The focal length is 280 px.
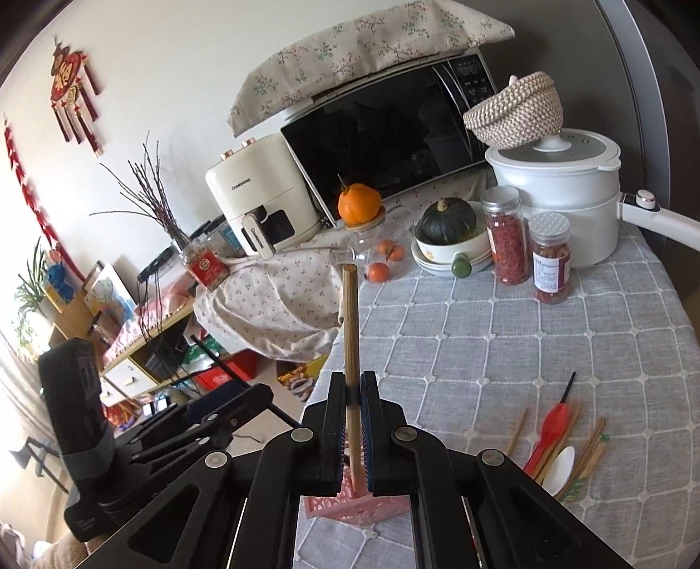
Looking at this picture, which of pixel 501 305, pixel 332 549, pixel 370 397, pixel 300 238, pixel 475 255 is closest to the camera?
pixel 370 397

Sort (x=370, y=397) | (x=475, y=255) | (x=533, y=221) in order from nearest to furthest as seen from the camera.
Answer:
(x=370, y=397) < (x=533, y=221) < (x=475, y=255)

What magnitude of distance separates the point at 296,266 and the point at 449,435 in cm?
50.4

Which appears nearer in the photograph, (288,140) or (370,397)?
(370,397)

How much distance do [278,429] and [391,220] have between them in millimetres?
692

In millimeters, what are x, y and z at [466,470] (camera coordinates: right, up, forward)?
(32, -50, 59)

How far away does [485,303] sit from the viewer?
0.387 metres

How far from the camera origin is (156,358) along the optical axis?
0.900 m

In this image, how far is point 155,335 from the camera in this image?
2.703 ft

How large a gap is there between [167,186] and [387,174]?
0.800 m

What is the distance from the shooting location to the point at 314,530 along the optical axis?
22.8cm

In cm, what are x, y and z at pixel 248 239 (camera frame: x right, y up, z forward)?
(-25.6, 11.7, 67.5)

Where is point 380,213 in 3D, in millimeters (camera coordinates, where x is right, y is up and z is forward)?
(55, 131, 499)

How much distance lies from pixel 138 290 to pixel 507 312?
1247mm

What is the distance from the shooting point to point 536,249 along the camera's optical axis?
0.297 meters

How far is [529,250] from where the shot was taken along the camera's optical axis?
36.5 centimetres

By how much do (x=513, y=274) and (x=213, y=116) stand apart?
93.0 centimetres

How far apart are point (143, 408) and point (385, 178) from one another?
1.480m

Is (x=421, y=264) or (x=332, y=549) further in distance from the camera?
(x=421, y=264)

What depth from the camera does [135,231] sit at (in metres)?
0.889

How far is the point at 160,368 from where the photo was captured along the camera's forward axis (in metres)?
0.924

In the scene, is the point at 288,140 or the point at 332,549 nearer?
the point at 332,549

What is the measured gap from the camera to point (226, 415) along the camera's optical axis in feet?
0.469
